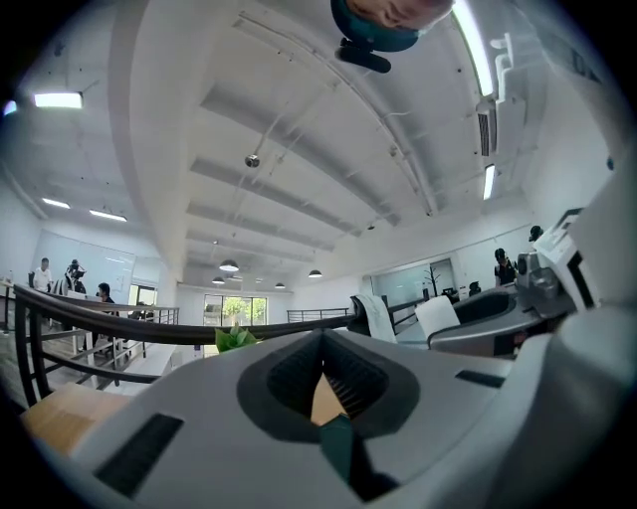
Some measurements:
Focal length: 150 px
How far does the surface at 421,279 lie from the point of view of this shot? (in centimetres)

Around 462.5 centimetres

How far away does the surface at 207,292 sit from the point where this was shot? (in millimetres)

Around 5384 millimetres

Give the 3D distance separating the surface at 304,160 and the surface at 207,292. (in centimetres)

Around 628.3 centimetres

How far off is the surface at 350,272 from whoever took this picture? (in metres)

Around 5.641 metres

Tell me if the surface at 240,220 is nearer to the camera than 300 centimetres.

No

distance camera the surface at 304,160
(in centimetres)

Around 238.7 centimetres

